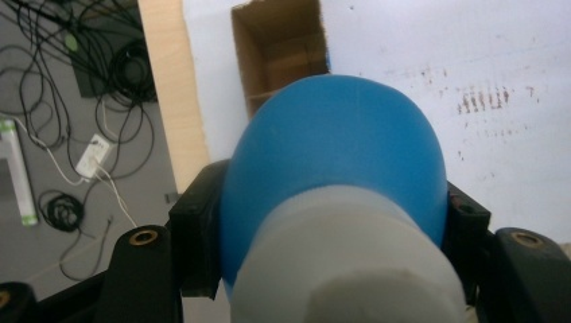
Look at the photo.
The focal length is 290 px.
(1) Taking 100 cm as the threshold, is the spot at column 195, row 148 beyond it from the camera?
Solution: No
(2) Taking 20 cm as the threshold, is the spot at column 497, row 37 beyond it from the camera?
Solution: Yes
(3) Taking 9.4 cm as the threshold, is the spot at column 377, row 176 beyond it from the camera?
Solution: No
(4) Taking 20 cm as the threshold, is the spot at column 550, row 128 beyond it from the camera?
Solution: Yes
(5) Taking 66 cm as the threshold, is the spot at column 239, row 129 beyond it from the camera?
Solution: No
(6) Taking 20 cm as the threshold, is the spot at column 484, row 172 beyond it from the camera?
Solution: Yes
